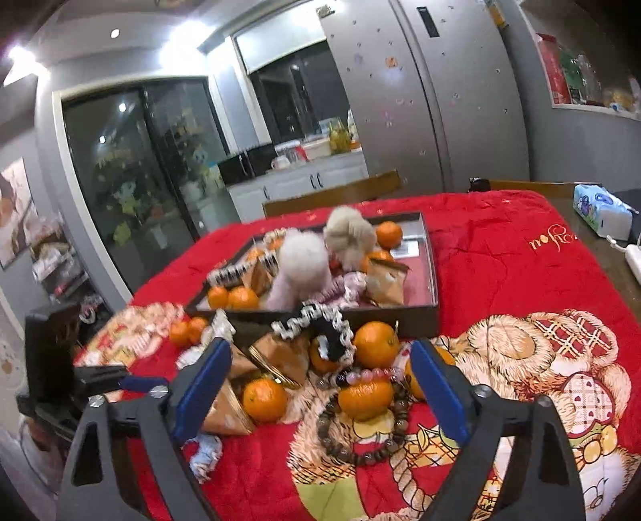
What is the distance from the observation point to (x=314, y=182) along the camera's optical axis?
1787 millimetres

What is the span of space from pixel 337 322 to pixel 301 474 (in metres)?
0.115

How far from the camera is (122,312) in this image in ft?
1.488

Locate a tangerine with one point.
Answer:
[365, 397]

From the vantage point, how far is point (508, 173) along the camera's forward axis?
2.928 feet

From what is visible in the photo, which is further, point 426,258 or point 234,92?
point 234,92

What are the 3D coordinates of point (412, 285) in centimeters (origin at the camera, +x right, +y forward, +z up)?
(10.3, 26.1, -1.5)

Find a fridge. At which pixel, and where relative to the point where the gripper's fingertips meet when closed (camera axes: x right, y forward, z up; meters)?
(421, 100), offset (0.482, 0.762, 0.851)

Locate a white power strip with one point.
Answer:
[635,261]

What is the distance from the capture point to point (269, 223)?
665 millimetres

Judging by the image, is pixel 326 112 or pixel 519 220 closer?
pixel 519 220

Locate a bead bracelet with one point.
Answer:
(361, 441)

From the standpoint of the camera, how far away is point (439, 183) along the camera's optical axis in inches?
43.09

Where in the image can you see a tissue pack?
(601, 213)

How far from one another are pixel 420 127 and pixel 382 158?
0.268 meters

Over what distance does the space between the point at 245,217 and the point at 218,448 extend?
2226mm

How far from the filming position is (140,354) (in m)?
0.302

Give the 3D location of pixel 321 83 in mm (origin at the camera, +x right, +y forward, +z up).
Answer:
(16, 1676, 1623)

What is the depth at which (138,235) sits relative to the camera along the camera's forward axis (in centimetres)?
143.2

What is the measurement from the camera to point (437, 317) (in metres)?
0.187

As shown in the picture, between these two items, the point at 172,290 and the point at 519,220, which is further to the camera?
the point at 172,290

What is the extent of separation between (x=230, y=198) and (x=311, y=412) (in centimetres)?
245.9
